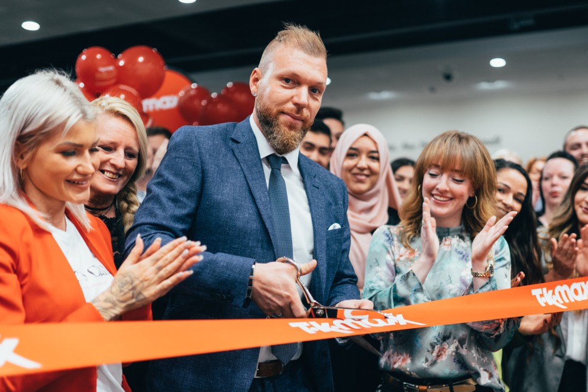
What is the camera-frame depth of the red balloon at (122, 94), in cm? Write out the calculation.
Opposite edges: (103, 92), (143, 110)
True size across the view: about 34.1 cm
Size in the image = sqrt((143 - 103)^2 + (110 - 92)^2) = 44 px
Focal length: about 580 px
Distance = focal length * true size / size in the image = 580 * 34.1 / 44 = 449.5 cm
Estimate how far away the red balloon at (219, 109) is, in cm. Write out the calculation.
Opposite edges: (200, 114), (239, 114)
True size across the view: about 36.4 cm
Size in the image = 239 - 200 = 39 px
Distance = focal length * true size / size in the image = 580 * 36.4 / 39 = 541.3 cm
